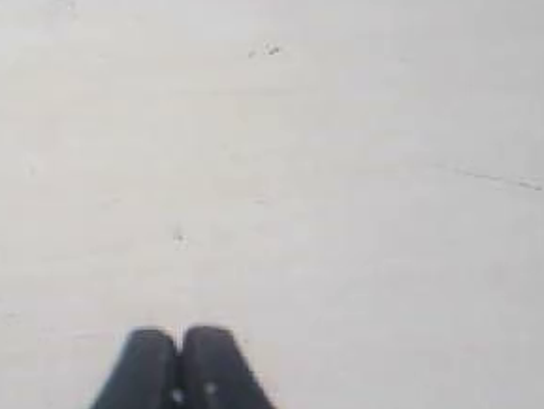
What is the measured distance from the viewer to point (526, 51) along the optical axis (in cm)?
53.8

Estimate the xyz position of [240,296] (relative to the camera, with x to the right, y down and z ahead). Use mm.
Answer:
(-13, 37, 377)

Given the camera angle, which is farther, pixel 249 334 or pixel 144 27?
pixel 144 27

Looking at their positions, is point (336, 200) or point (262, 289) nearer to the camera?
point (262, 289)

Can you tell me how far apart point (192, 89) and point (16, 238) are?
0.14m

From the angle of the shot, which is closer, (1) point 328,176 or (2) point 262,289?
(2) point 262,289

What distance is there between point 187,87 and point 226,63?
34mm

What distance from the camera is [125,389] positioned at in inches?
3.85

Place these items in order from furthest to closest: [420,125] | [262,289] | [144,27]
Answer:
[144,27]
[420,125]
[262,289]

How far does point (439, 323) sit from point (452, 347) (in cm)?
1.2

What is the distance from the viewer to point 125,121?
1.546 feet

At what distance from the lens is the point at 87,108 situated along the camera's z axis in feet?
1.58

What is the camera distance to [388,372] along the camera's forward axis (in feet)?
1.15

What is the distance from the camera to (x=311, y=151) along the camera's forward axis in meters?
0.46

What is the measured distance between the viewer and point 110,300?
14.65 inches

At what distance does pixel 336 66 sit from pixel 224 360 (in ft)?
1.40

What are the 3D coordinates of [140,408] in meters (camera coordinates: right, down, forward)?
(-0.013, 0.020, 0.094)

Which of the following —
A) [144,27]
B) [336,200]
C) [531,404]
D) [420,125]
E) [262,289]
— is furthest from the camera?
[144,27]

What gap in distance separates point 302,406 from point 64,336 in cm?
9.5

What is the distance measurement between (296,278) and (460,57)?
0.676ft

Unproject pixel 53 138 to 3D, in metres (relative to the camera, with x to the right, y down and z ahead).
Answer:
(-0.110, -0.033, 0.458)

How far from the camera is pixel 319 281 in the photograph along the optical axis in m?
0.39

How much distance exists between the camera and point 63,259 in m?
0.39
